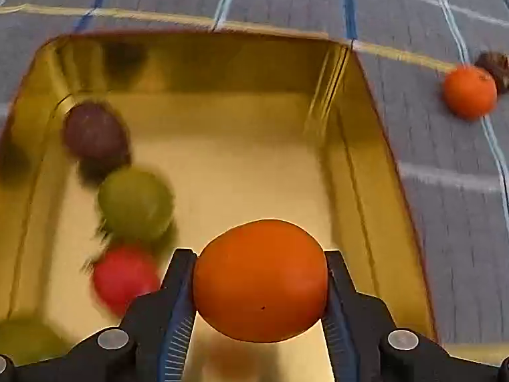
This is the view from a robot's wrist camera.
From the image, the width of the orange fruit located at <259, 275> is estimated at 35 mm.
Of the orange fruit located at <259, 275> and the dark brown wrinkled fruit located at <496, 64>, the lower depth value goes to the orange fruit.
